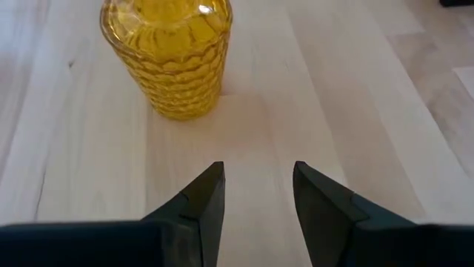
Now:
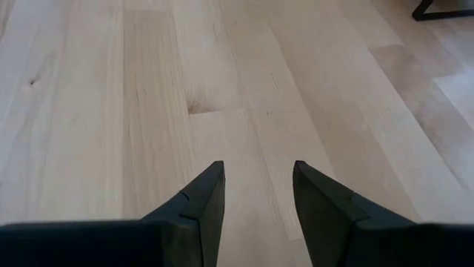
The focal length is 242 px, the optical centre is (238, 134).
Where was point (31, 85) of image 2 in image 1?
[70, 68]
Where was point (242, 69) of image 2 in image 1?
[258, 56]
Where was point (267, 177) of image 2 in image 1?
[276, 158]
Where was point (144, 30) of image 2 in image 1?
hidden
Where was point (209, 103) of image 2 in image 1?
[225, 88]
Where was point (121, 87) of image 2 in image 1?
hidden
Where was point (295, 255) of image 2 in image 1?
[297, 228]
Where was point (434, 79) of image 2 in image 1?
[454, 70]
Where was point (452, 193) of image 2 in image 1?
[458, 182]
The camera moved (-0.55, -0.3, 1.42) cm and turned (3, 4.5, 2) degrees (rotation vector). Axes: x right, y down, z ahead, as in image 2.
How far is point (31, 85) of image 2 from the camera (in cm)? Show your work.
Match in image 1: (70, 68)
Lens distortion: small
With the camera's turn undone = (70, 68) rotated by (-3, -4.5, -2) degrees = (40, 84)
Shift in x = 40 - 31 = 9 px, too small to triangulate
Depth by eye: about 17.8 cm
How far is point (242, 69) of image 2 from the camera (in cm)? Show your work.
Match in image 1: (258, 56)
Lens distortion: small
With the camera's turn undone = (258, 56) rotated by (-3, -4.5, -2) degrees = (236, 70)
Shift in x = 236 - 242 = -6 px, too small to triangulate
Depth by eye: about 21.0 cm
